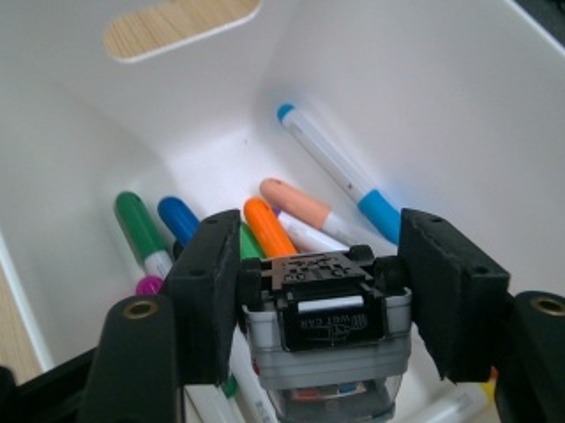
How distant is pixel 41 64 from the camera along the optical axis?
0.157 meters

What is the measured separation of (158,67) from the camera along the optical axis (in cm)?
19.7

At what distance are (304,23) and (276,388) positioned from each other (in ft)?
0.643

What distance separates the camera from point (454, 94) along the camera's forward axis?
0.178 m

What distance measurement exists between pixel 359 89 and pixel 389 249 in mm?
99

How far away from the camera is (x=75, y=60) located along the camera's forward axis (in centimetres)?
16.7

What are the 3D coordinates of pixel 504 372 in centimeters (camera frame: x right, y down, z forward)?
(4.0, 2.9, 6.9)

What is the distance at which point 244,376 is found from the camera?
202 mm

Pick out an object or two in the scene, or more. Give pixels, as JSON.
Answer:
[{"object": "small clear-and-black whiteboard eraser block", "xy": [325, 332]}]

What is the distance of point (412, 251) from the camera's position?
91 millimetres

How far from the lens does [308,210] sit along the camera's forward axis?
0.794ft

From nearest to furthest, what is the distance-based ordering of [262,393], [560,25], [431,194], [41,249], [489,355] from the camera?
[489,355], [41,249], [262,393], [431,194], [560,25]

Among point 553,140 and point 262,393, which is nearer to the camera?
point 553,140

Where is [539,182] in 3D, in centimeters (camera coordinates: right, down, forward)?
(11.0, -1.3, 16.2)

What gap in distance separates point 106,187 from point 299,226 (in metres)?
0.118

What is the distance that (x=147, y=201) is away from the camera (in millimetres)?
243

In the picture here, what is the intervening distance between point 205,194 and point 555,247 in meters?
0.193

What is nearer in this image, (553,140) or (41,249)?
(41,249)
